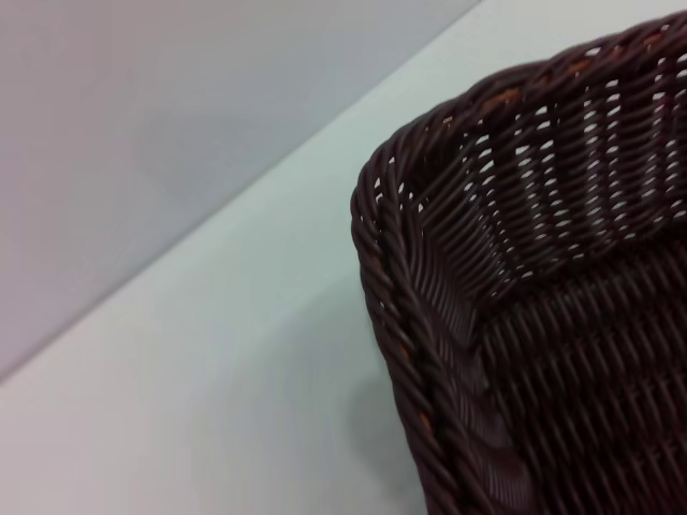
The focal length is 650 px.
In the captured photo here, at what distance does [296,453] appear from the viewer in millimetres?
288

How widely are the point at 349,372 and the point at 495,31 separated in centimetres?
20.7

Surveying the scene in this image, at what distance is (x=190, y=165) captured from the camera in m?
0.325

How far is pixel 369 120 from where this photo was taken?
36.3cm

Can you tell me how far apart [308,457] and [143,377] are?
0.100 meters

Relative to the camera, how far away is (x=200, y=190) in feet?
1.124

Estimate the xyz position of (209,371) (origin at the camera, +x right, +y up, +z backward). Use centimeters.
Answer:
(-6.2, -5.5, -32.1)

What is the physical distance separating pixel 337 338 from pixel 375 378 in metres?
0.027

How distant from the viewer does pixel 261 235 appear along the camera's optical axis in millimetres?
351

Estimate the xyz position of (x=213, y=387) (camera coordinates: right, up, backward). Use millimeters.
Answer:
(-59, -62, -316)

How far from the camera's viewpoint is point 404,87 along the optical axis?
14.40 inches

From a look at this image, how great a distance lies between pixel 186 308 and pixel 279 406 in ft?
0.261

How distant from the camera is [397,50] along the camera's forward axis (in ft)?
1.177

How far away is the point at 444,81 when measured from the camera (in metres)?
0.360

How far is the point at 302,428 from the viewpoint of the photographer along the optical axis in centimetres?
29.3

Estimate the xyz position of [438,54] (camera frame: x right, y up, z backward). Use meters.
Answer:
(0.057, 0.116, -0.369)

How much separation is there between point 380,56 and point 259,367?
0.580 ft

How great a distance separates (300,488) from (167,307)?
0.404 ft
